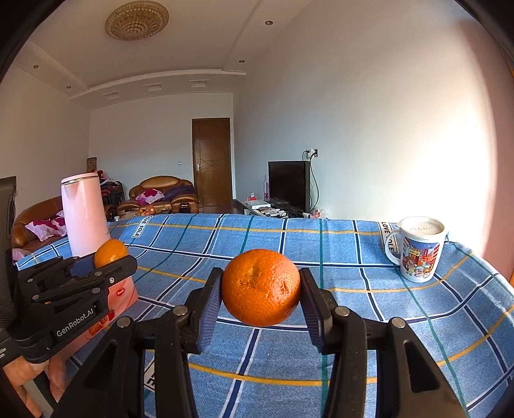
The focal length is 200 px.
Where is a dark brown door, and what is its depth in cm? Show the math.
Location: (211, 164)
Endpoints: (193, 166), (231, 165)
Size in the image = sqrt((231 - 193)**2 + (166 - 165)**2) = 38 px
Physical size ~ 87.0 cm
Depth = focal length * physical size / size in the image = 200 * 87.0 / 38 = 457.9 cm
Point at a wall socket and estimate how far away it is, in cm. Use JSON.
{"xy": [313, 151], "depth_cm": 165.2}
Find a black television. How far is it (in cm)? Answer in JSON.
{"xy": [287, 185], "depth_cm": 187.2}
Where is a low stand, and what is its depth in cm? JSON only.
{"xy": [248, 206], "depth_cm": 231.6}
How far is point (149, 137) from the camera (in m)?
3.520
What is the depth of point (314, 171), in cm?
172.0
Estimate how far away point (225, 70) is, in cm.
286.8
